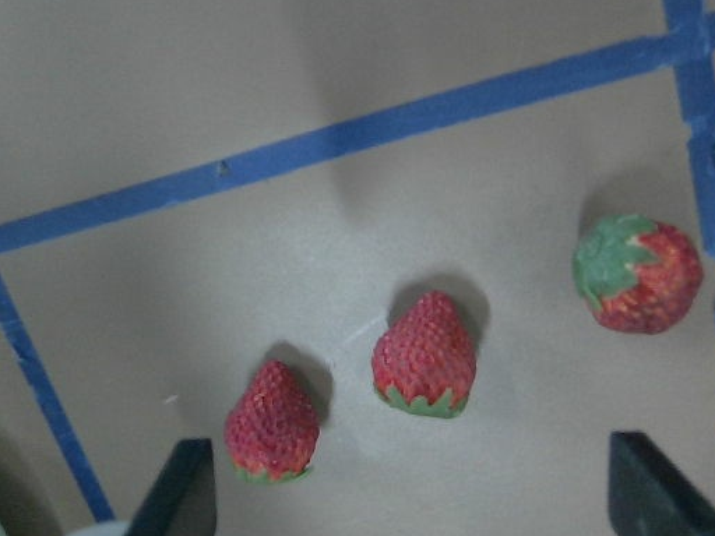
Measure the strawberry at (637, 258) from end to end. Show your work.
Real size: about 3.1 cm
Edge pixels: (637, 215), (637, 332)
Size in the image = 332 - 215 = 117 px
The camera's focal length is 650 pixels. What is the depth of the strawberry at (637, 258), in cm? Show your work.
Distance from the camera = focal length * real size / size in the image = 650 * 3.1 / 117 = 17.2 cm
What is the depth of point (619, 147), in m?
0.18
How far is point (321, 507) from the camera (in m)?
0.24
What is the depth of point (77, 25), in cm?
19.6
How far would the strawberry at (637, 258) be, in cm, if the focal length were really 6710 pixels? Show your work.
Distance from the camera = focal length * real size / size in the image = 6710 * 3.1 / 117 = 177.8 cm
